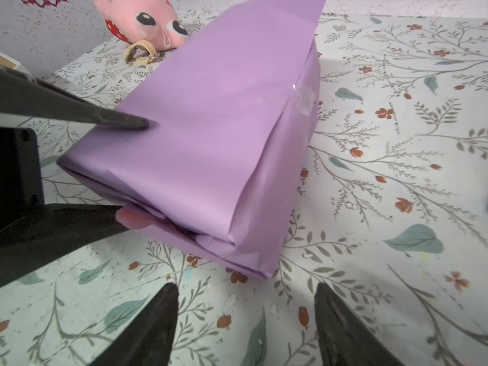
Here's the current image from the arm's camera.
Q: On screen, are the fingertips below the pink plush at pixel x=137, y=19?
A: yes
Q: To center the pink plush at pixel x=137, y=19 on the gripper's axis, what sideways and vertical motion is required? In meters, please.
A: left 0.17 meters, then up 0.15 meters
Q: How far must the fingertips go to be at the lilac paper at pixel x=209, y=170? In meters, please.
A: 0.06 meters
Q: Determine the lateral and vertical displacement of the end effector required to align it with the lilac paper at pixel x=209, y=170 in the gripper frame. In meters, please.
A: left 0.02 meters, then up 0.05 meters
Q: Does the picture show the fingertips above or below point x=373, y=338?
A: above
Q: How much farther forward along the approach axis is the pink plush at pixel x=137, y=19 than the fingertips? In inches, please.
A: 13 inches
